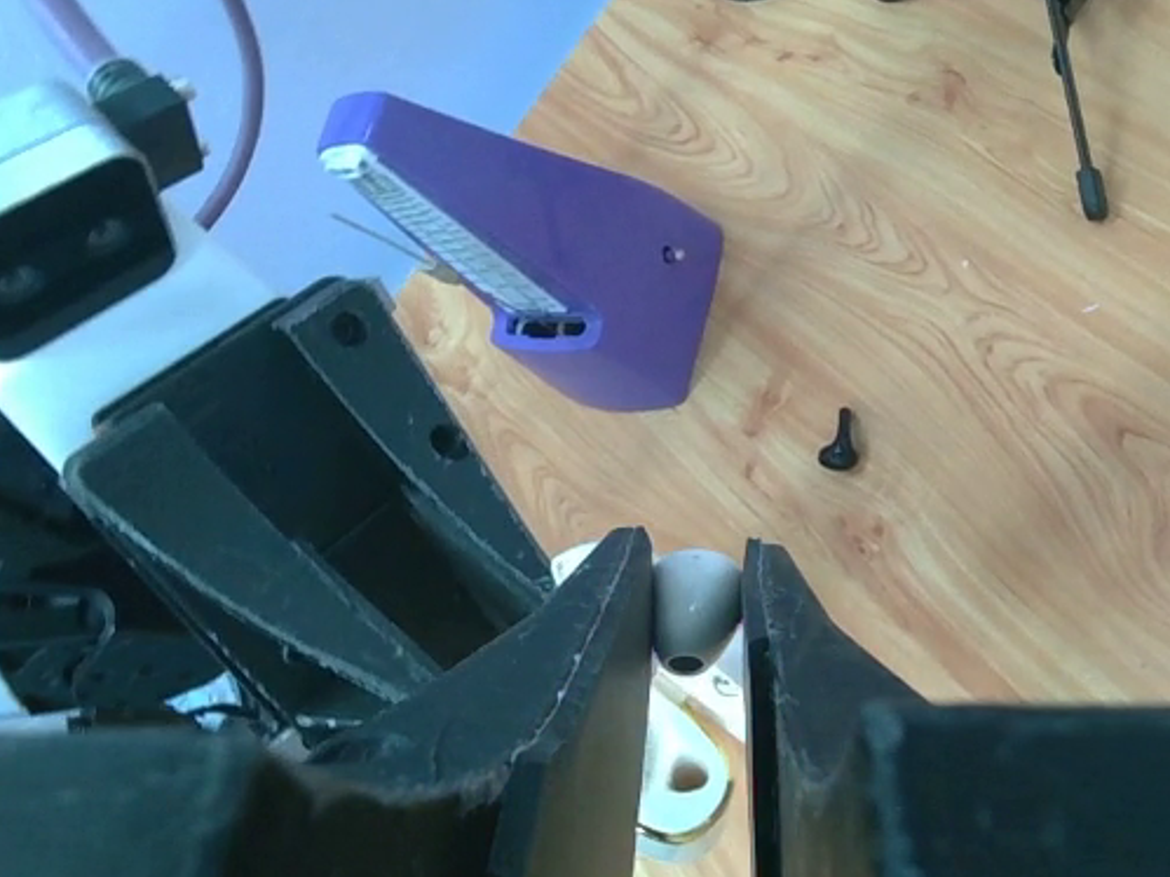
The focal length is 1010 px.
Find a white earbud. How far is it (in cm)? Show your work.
Position in the image: (695, 578)
Edges: (697, 549), (697, 671)
Size in the image = 671 - 549 = 122 px
True size ≈ 1.7 cm
Distance = focal length × true size / size in the image = 1010 × 1.7 / 122 = 14.1 cm
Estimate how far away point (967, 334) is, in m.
0.447
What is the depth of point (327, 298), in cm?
21.7
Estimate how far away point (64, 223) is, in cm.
18.6
